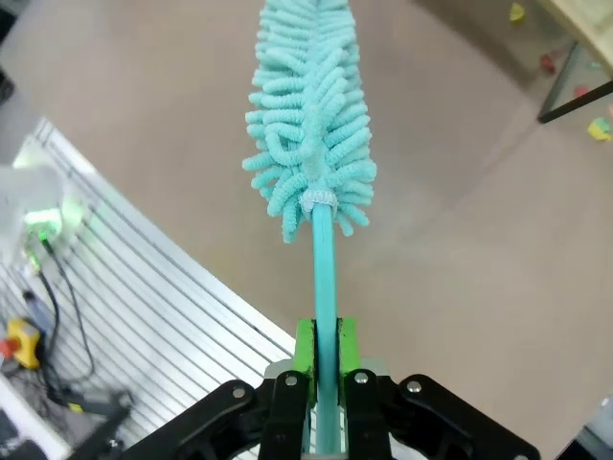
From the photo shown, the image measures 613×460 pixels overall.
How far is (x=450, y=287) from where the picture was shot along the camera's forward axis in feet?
1.12

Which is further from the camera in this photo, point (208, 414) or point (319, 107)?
point (319, 107)

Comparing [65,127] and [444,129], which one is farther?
[65,127]

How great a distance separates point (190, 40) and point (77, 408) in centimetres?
72.5

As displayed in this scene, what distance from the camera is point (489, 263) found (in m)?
0.33

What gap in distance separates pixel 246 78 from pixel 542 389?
51.5 cm

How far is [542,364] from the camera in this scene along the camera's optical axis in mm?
322

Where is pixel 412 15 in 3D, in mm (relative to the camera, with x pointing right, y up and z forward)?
(133, 256, 328)

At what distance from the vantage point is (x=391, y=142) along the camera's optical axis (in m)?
0.34

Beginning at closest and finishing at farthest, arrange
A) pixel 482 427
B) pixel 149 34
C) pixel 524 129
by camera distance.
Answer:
pixel 482 427 → pixel 524 129 → pixel 149 34

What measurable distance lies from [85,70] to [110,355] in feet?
1.61

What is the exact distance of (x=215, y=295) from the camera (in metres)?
0.52

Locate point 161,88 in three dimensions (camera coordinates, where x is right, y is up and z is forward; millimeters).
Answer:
(-170, 190, 389)

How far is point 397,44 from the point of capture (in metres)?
0.33

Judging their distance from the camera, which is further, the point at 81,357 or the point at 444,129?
the point at 81,357

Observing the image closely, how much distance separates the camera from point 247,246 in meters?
0.38

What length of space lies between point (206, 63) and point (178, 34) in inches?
2.76

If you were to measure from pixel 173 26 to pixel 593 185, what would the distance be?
0.56 m

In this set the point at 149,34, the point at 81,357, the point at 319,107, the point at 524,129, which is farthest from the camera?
the point at 81,357

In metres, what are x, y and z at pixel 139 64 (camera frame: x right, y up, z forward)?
(-0.209, 0.233, 0.393)

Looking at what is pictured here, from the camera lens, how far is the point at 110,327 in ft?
1.83

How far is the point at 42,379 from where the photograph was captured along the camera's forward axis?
0.59 meters
